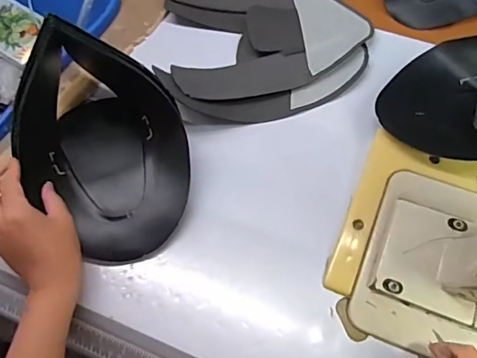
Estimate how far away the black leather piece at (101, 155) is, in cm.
52.0
